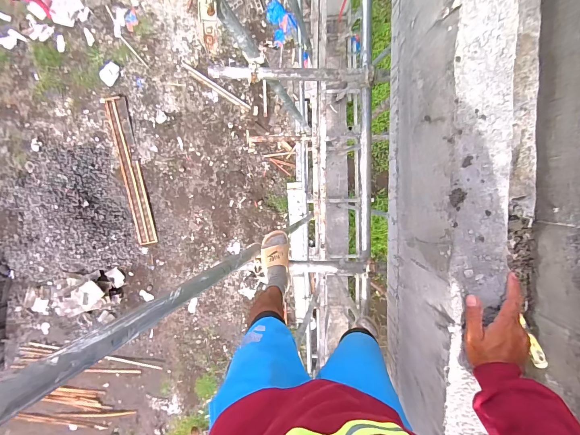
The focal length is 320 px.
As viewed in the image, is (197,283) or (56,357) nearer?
(56,357)

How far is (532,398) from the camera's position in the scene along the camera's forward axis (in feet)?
1.421

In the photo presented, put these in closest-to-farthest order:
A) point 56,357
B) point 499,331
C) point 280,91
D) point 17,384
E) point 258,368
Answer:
point 17,384
point 56,357
point 499,331
point 258,368
point 280,91

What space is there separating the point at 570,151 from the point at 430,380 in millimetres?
542

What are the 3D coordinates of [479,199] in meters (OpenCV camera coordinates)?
(0.301, -0.029, 0.503)

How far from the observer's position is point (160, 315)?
0.632 meters

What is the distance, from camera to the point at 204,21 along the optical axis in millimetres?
858

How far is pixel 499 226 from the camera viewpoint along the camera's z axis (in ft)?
1.652

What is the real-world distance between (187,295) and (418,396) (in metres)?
0.540

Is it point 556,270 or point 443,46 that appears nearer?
point 443,46

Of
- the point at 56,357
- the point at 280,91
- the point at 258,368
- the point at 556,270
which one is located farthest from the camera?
the point at 280,91

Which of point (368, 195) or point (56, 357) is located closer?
point (56, 357)

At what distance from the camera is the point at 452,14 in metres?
0.497

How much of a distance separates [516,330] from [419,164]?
326 millimetres

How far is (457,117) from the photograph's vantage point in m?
0.491

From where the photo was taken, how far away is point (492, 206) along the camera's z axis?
50.2cm

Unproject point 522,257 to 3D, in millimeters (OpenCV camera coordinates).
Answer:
(573, 100, 778)

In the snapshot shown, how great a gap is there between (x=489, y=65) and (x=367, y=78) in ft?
2.481

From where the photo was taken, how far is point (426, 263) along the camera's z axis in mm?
600

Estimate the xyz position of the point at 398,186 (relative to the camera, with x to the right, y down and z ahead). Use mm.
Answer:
(266, -76, 770)

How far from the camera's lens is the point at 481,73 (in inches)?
19.14

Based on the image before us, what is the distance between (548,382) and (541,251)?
30.0cm

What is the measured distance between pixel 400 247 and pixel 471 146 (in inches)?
12.90
